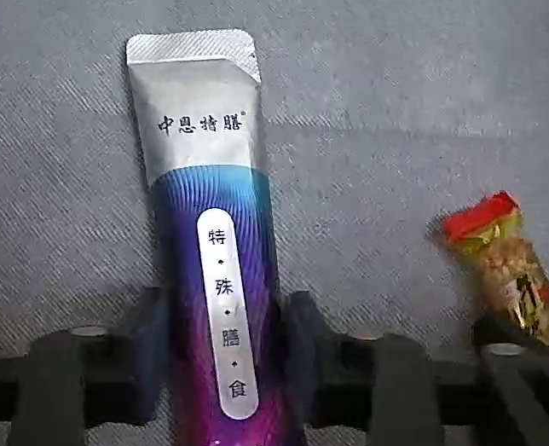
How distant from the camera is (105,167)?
0.620 feet

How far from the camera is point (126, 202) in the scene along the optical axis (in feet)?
0.61

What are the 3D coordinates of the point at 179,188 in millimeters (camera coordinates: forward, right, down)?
(176, -27, -10)

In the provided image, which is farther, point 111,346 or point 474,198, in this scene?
point 474,198

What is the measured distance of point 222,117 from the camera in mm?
187

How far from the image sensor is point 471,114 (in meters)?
0.22

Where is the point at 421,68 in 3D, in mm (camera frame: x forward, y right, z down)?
(220, 54, -55)

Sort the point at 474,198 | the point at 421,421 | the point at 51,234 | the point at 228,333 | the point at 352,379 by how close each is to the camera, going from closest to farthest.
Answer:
the point at 421,421, the point at 352,379, the point at 228,333, the point at 51,234, the point at 474,198

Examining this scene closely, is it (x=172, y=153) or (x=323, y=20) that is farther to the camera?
(x=323, y=20)

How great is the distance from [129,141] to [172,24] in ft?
0.15

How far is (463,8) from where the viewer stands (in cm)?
23.3

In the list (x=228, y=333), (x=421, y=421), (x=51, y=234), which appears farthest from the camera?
(x=51, y=234)

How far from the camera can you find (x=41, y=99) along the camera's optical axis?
0.19 meters

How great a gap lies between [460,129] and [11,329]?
0.16 m

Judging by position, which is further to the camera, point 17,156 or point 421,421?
point 17,156

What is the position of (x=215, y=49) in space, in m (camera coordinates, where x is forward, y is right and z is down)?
(0.201, -0.019, -0.057)

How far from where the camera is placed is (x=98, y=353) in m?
0.11

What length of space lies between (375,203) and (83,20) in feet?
0.38

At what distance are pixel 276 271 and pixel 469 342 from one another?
69 millimetres

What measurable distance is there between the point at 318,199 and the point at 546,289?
7.8 centimetres

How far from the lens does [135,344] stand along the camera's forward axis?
4.32 inches

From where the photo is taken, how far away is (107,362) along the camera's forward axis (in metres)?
0.10
